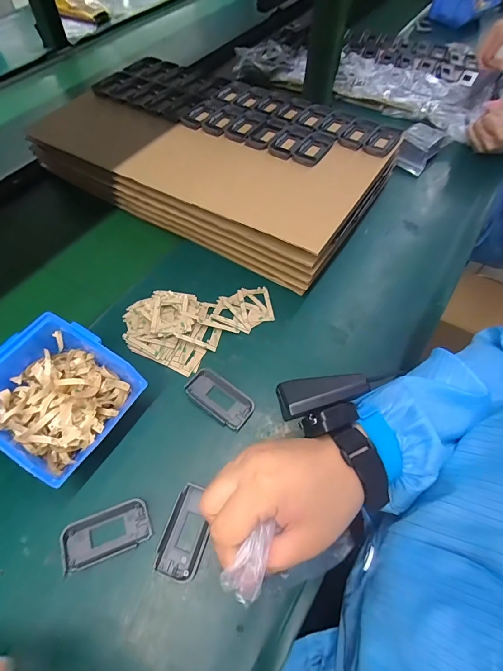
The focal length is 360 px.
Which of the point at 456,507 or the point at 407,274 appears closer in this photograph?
the point at 456,507

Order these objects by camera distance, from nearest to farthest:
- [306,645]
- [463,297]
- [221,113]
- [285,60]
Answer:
[306,645]
[221,113]
[285,60]
[463,297]

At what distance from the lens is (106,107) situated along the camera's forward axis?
60.0 cm

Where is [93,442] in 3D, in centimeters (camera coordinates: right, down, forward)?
(-14.9, 10.0, 33.3)

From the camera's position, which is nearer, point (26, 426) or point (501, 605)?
point (501, 605)

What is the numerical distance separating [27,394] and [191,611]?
253 mm

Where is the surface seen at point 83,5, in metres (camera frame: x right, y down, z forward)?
(-0.448, -0.878, 0.963)

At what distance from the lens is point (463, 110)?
26.57 inches

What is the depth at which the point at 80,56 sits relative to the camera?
85.7 centimetres

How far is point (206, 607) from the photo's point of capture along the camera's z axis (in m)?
0.300

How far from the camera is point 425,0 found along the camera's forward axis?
104.7cm

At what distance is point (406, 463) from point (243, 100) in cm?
62.2

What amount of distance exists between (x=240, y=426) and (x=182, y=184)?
408mm

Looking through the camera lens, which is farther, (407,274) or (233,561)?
(407,274)

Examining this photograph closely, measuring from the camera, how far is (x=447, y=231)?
0.553 meters

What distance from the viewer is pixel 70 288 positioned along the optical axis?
1.689 feet

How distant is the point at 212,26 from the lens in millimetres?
1079

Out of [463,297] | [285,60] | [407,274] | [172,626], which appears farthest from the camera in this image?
[463,297]

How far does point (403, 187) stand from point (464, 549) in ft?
1.743

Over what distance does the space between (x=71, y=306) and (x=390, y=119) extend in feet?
2.212

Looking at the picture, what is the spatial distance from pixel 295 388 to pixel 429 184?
49.5 cm

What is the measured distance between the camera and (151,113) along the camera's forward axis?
0.579 metres

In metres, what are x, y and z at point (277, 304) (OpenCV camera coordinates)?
(0.034, -0.039, 0.465)
